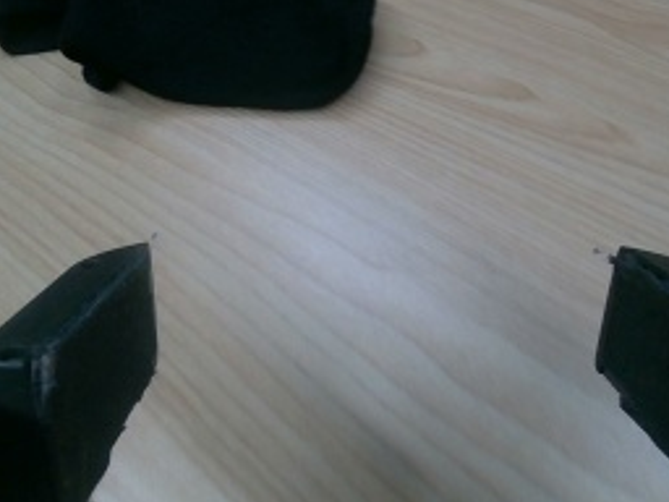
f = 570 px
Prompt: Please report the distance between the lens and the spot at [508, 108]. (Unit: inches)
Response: 8.7 in.

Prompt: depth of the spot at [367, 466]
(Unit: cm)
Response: 15.8 cm.

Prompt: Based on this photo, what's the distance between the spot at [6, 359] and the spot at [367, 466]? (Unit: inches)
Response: 4.6 in.

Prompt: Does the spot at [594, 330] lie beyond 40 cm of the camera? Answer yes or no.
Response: No.

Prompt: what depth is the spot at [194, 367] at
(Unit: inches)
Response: 7.0 in.

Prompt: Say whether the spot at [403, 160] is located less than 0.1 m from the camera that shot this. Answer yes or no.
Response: No.

